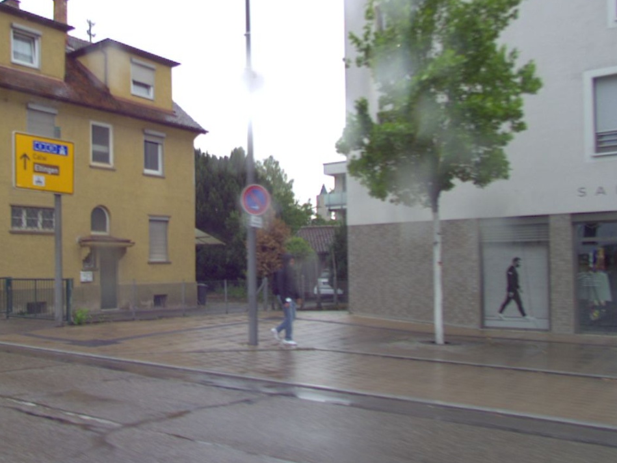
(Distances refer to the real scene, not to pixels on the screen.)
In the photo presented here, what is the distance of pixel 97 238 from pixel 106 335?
7.96m

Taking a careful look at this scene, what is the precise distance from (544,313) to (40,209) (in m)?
14.3

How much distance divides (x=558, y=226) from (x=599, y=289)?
1.68 metres

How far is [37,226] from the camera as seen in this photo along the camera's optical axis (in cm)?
1911

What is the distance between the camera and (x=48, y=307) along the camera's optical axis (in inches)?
751

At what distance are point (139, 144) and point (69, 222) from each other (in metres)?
4.52

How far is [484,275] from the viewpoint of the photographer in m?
18.2

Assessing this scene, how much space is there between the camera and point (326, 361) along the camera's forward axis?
36.9ft

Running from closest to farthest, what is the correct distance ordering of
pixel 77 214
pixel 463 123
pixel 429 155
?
pixel 463 123 → pixel 429 155 → pixel 77 214

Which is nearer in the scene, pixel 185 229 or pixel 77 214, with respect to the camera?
pixel 77 214

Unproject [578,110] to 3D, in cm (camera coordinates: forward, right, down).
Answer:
(1706, 622, -275)

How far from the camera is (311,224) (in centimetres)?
4744

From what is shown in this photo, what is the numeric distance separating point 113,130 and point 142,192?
248 cm

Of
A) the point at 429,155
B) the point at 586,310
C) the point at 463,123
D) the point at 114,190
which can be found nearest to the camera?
the point at 463,123

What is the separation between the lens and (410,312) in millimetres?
18887

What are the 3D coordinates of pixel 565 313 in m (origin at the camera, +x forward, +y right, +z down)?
(17.10, 5.98, 1.94)

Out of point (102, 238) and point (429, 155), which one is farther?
point (102, 238)

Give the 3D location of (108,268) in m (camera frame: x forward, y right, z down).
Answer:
(22.26, -7.08, 1.25)

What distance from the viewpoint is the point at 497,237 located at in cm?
1802

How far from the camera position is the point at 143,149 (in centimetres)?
2336

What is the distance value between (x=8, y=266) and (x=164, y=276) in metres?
7.01

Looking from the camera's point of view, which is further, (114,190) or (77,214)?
(114,190)

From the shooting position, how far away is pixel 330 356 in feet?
40.0
